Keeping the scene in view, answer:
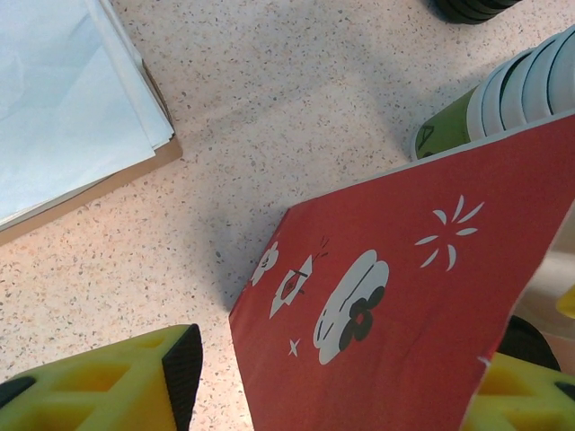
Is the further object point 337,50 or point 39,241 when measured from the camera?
point 337,50

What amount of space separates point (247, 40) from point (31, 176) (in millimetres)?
206

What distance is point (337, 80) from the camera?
331mm

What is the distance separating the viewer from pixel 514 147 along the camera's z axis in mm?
71

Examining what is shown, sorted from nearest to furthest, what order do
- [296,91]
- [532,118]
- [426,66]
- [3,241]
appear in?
[532,118] < [3,241] < [296,91] < [426,66]

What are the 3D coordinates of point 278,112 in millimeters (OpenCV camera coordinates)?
(-8, -93, 318)

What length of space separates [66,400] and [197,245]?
0.246 metres

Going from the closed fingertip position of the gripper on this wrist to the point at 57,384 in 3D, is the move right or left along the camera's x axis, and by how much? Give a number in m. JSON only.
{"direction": "left", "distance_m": 0.042}

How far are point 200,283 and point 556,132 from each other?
0.276 metres

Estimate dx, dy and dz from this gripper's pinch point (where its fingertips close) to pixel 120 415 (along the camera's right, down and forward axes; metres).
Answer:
(-0.027, -0.003, -0.040)

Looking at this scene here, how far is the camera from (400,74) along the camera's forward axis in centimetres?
34.4

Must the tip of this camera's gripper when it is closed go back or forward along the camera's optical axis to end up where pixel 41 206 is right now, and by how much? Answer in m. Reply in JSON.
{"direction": "forward", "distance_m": 0.130}

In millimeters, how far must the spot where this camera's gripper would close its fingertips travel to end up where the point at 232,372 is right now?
237

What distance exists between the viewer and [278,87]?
0.318 metres

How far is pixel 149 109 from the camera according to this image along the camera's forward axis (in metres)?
0.238

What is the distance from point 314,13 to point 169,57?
14.1cm

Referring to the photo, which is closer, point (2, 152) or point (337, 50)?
point (2, 152)

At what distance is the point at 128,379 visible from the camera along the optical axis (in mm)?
63

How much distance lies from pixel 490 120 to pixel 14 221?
0.316m

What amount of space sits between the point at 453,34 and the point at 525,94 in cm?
19.9

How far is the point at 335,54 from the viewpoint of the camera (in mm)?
331

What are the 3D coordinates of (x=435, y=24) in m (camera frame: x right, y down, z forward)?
(0.151, -0.195, 0.355)

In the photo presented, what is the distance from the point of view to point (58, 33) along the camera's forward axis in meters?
0.227

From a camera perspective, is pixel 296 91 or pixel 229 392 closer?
pixel 229 392

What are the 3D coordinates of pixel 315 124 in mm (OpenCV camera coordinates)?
(26, -84, 325)

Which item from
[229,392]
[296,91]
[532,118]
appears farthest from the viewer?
[296,91]

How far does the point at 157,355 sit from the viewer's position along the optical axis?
0.233 ft
